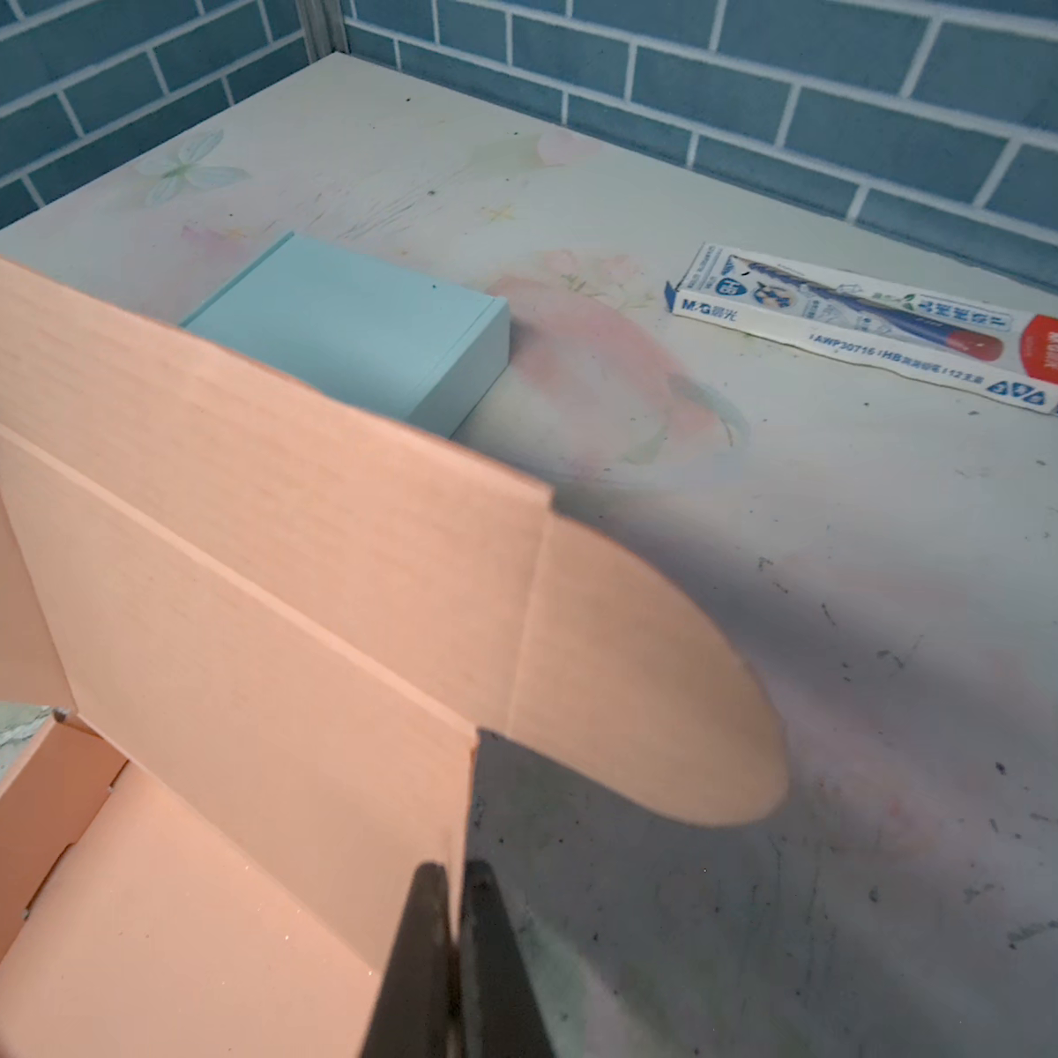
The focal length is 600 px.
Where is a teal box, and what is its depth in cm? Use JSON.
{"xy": [392, 339], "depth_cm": 30.2}
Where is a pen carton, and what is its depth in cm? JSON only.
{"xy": [974, 346], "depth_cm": 29.4}
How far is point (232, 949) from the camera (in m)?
0.199
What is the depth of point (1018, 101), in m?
0.322
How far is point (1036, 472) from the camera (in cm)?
27.2
